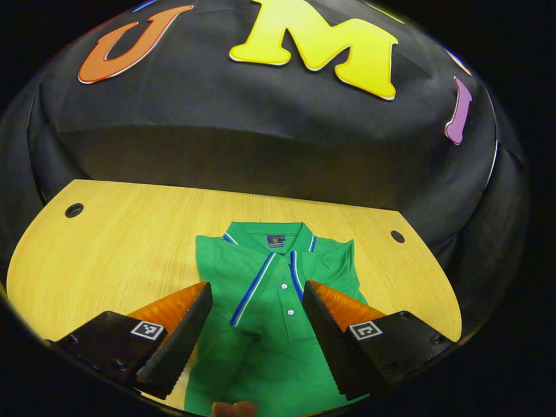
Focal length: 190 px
The distance from the camera to pixel 200,103 comes out to 24.8 centimetres.
Between pixel 416,192 and the wooden table at 124,249, the one closer to the camera is the wooden table at 124,249.
Depth-wise, pixel 169,199 exceeds pixel 175,94 by 10.4 centimetres.
From the viewpoint of this photo, pixel 201,109 is 25.5 centimetres away.
